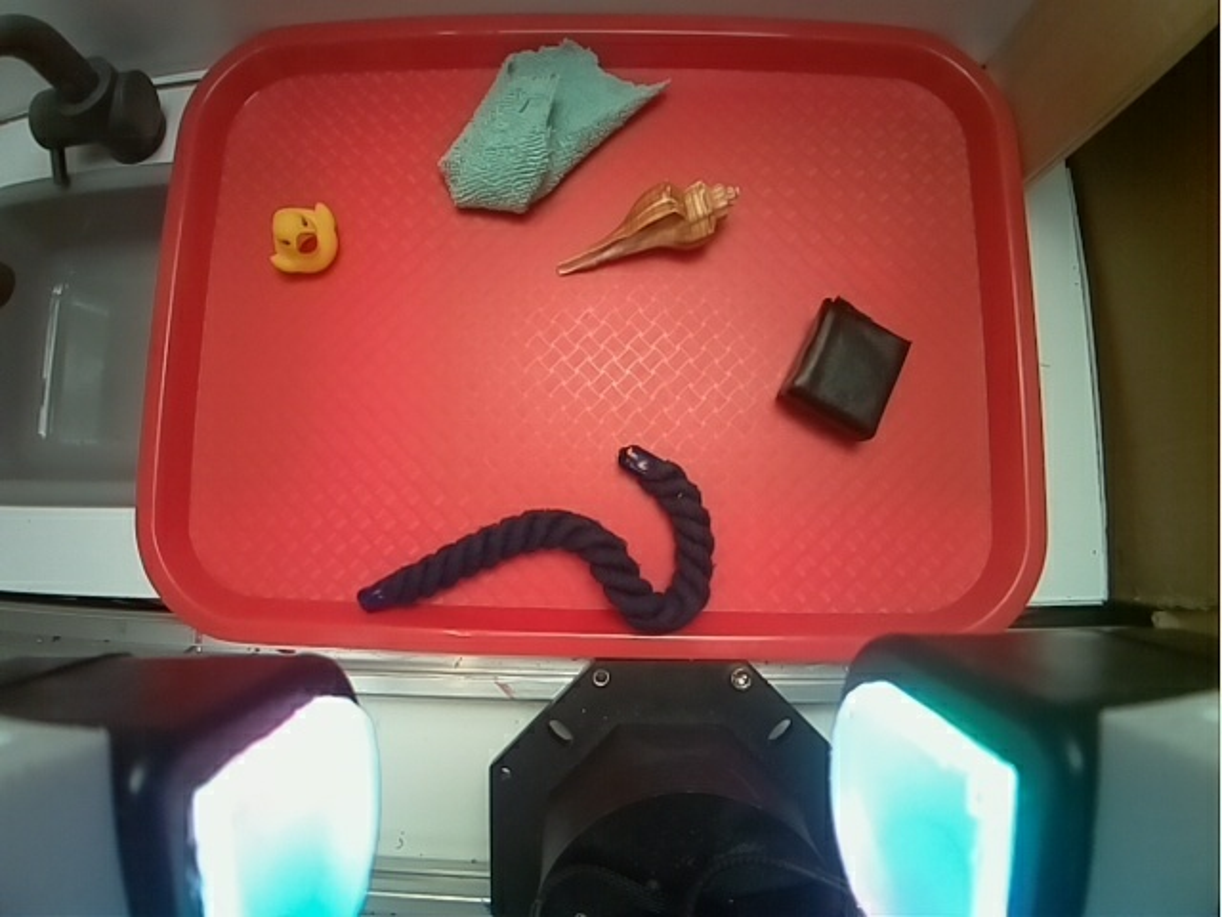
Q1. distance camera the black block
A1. 0.275 metres

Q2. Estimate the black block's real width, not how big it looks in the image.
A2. 0.044 metres

